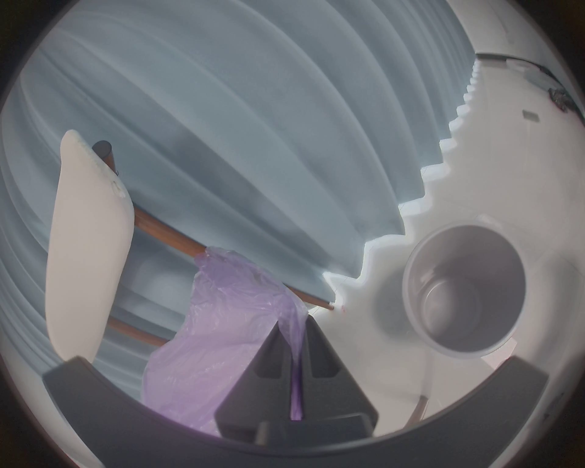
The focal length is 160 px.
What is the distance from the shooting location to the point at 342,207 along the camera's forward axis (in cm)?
40.6

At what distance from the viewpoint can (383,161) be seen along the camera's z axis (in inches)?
13.14

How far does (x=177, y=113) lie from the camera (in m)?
0.160

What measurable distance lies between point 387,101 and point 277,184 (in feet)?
0.933

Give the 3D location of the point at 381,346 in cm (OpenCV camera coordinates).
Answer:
(26.1, 32.8, 36.1)

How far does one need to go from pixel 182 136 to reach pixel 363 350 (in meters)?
0.664

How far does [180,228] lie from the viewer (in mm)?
238

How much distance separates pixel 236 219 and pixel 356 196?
0.297 metres

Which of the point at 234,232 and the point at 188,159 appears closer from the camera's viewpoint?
the point at 188,159

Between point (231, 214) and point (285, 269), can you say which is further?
point (285, 269)

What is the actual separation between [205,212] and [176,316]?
0.275 m

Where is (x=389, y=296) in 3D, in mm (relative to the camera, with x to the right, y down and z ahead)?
(317, 203, 442)

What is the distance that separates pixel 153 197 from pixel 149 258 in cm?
14.2

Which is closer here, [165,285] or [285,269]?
[165,285]

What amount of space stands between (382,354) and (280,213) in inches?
18.87

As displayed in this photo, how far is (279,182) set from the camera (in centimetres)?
29.0

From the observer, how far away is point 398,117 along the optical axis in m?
0.245

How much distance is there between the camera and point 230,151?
223 mm

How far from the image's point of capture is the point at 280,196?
0.293m

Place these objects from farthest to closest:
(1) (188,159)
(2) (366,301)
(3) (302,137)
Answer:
1. (2) (366,301)
2. (3) (302,137)
3. (1) (188,159)

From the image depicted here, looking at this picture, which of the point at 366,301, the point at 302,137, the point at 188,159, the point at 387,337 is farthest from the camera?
the point at 366,301

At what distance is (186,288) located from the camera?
30.3 cm

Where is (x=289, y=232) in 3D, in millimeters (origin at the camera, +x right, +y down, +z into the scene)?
(-5, -5, 332)
